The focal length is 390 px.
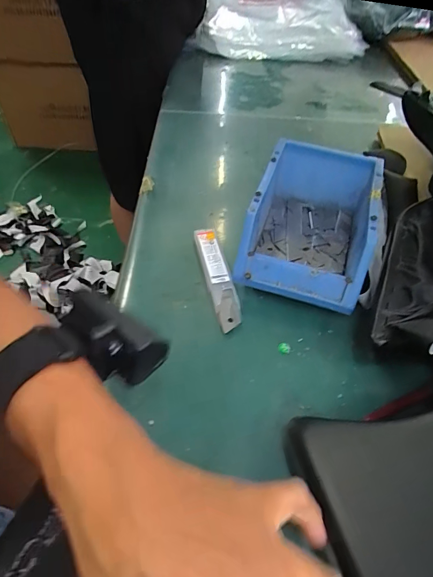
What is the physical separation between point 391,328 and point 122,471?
23.3 centimetres

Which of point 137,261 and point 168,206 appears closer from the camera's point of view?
point 137,261

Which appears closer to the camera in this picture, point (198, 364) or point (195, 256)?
point (198, 364)

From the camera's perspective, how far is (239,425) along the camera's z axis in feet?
1.018

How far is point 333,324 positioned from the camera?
1.230ft

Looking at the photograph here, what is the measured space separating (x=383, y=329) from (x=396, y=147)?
1.129 ft

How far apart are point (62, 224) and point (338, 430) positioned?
4.464ft

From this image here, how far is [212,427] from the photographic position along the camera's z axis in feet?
1.003

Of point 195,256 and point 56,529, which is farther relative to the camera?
point 195,256

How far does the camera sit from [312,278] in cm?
35.8

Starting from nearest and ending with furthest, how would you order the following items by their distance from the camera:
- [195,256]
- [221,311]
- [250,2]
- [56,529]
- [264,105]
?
[56,529] < [221,311] < [195,256] < [264,105] < [250,2]

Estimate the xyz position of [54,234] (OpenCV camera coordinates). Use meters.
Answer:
(-0.574, -0.191, 1.367)

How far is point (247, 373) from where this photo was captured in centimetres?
33.7

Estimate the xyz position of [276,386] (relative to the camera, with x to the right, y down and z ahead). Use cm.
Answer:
(5.2, 8.4, 33.2)

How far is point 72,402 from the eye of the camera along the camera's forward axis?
0.182 metres

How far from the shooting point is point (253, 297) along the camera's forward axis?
1.275 ft

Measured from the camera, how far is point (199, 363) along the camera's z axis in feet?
1.118

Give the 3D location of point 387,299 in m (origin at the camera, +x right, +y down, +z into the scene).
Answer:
(0.145, 0.009, 0.328)

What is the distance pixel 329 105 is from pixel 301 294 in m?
0.465

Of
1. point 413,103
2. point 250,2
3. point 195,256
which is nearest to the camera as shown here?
point 195,256

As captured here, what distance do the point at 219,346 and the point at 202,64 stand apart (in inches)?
22.87

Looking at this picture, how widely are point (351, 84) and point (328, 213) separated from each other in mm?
489

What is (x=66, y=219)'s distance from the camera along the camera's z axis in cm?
144.2
